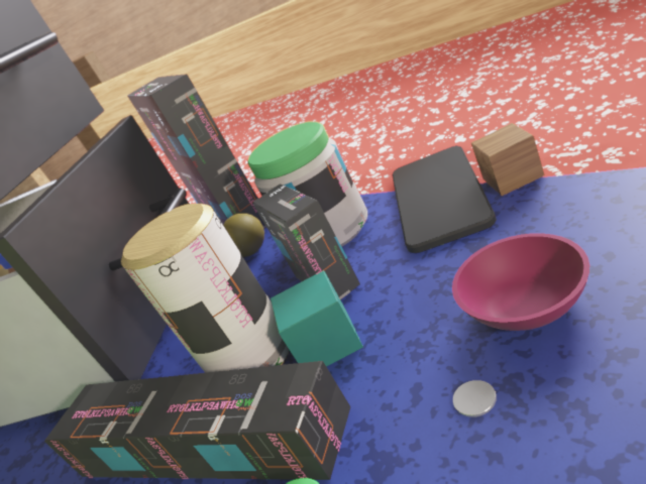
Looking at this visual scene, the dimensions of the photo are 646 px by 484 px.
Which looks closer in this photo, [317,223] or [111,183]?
[317,223]

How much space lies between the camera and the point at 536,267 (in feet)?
1.149

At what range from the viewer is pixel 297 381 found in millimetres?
307

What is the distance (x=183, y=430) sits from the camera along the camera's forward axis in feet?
1.036

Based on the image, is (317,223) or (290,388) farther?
(317,223)

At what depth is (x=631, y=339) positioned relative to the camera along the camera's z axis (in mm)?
288

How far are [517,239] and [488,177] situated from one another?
11.8cm

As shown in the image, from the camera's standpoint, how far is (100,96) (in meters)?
1.203

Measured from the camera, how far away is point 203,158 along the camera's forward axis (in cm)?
53.7

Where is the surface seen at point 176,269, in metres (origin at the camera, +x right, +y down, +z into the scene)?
(-0.088, 0.017, 0.332)

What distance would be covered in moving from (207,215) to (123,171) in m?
0.190

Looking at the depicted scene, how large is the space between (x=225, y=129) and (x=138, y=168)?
19.58 inches

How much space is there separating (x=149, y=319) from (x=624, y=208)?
371 millimetres

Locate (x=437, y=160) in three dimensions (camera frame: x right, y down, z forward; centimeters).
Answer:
(10.8, -7.7, 52.6)

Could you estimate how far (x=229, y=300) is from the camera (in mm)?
354

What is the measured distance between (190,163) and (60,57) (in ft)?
0.480

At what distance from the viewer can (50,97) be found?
0.476 meters

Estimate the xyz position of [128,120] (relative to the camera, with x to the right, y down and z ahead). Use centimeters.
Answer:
(-18.6, -11.6, 53.3)

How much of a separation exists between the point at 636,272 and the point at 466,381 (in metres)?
0.118

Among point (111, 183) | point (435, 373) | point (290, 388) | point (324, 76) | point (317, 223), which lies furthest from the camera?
point (324, 76)

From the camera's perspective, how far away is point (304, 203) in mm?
398

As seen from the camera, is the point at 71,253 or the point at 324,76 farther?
the point at 324,76

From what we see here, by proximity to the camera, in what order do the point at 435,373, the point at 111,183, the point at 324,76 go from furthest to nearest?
the point at 324,76 > the point at 111,183 > the point at 435,373
